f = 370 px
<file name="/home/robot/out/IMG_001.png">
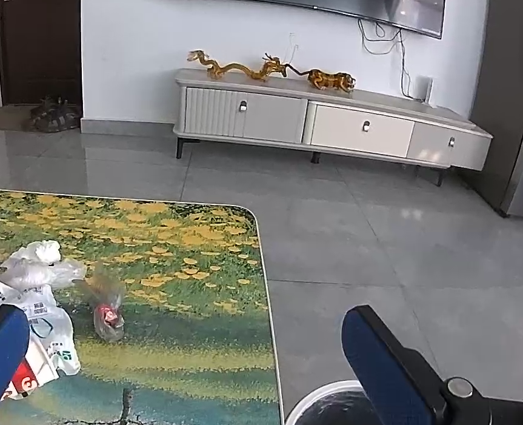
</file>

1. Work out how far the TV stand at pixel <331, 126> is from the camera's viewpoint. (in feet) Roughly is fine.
6ft
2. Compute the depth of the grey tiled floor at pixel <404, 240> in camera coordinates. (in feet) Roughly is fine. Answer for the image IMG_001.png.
5ft
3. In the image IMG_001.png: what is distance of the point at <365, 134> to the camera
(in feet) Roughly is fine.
6ft
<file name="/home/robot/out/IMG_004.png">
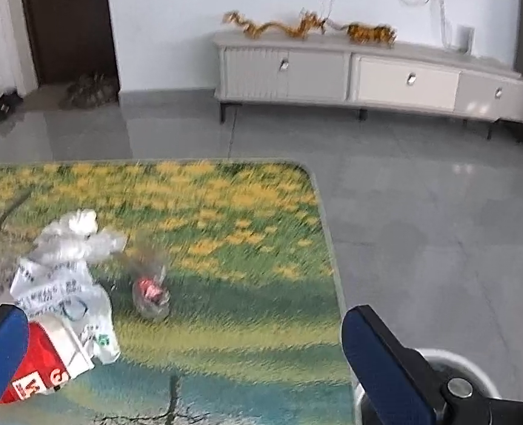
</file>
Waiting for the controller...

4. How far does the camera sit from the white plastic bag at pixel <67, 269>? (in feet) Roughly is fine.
1ft
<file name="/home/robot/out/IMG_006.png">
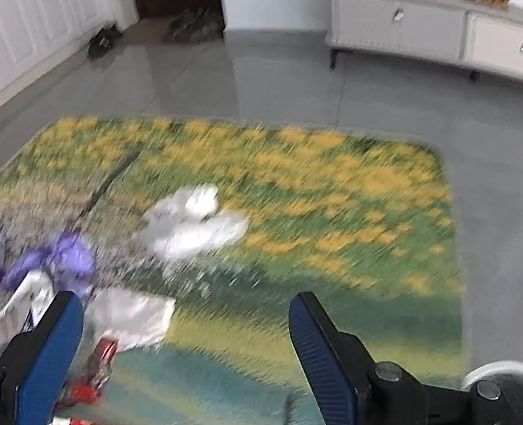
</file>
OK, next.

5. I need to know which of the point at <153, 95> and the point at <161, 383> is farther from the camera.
the point at <153, 95>
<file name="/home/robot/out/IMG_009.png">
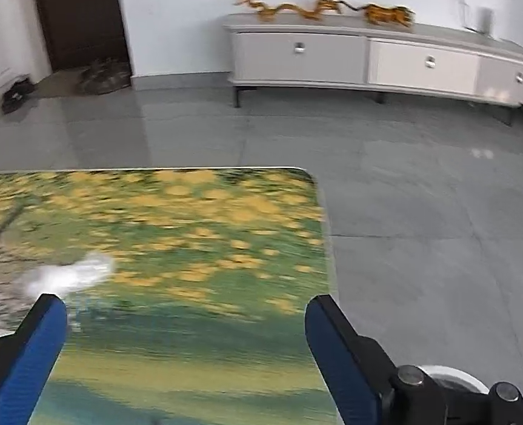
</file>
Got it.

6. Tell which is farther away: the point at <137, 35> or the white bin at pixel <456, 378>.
the point at <137, 35>
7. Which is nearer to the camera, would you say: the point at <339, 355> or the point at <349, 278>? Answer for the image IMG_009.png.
the point at <339, 355>
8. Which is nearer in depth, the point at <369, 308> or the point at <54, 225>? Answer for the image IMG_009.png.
the point at <54, 225>
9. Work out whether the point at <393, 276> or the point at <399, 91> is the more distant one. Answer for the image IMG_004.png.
the point at <399, 91>
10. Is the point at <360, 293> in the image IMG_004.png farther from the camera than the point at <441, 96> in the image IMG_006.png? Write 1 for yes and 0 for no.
0
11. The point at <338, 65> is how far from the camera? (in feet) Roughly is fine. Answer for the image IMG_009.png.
5ft
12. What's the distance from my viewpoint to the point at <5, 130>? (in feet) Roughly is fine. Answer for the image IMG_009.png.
6ft
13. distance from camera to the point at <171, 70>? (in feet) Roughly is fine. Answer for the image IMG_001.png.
6ft
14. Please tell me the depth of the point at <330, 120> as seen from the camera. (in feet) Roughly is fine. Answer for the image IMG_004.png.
6ft
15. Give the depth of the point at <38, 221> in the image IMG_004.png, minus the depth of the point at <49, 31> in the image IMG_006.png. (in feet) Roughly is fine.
-5ft
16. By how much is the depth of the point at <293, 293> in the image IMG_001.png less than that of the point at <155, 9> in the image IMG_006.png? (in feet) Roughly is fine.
5ft
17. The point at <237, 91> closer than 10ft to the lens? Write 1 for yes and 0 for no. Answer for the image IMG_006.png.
1
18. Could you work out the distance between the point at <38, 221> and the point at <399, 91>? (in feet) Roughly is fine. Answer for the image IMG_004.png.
6ft
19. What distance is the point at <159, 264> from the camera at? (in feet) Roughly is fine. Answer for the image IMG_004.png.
1ft
